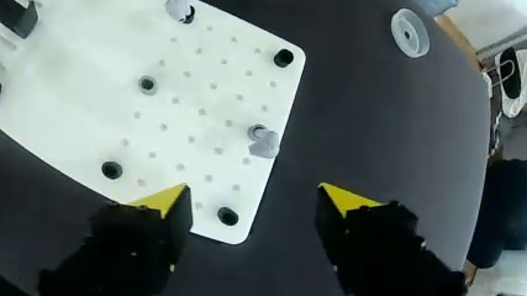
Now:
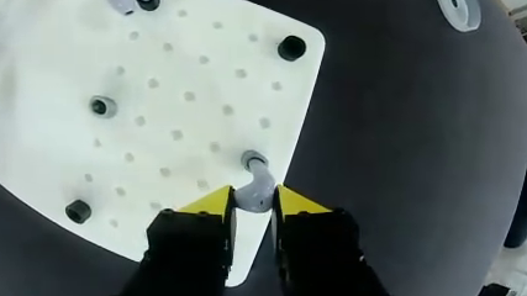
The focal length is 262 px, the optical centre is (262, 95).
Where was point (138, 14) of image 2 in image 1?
[179, 24]
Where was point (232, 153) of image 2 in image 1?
[241, 128]
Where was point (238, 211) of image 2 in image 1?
[244, 174]
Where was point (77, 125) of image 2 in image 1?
[121, 99]
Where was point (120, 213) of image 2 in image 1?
[148, 173]
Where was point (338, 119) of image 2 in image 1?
[315, 112]
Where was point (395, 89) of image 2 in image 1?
[357, 95]
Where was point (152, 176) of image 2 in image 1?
[180, 143]
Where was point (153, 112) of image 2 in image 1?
[186, 94]
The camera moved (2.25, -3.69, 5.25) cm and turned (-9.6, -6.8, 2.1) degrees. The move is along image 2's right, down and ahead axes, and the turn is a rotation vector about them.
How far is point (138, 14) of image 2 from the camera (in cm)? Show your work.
Same point in image 1: (179, 24)
Lens distortion: too large to triangulate
Depth by eye ≈ 12.4 cm
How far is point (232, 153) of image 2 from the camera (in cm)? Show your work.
Same point in image 1: (241, 128)
Lens distortion: small
Without the rotation = (241, 128) rotated by (9.6, 6.8, -2.1) degrees = (273, 84)
Disparity in y = 84 − 153 = -69 px
Pixels from centre = 84 − 95 = -11 px
Depth = (focal length × move down − pixels from centre × move ahead) / disparity = (262 × (-3.69) − (-11) × 5.25) / (-69) = (-966.78 − (-57.75)) / (-69) = -909.03 / (-69) = 13.2 cm
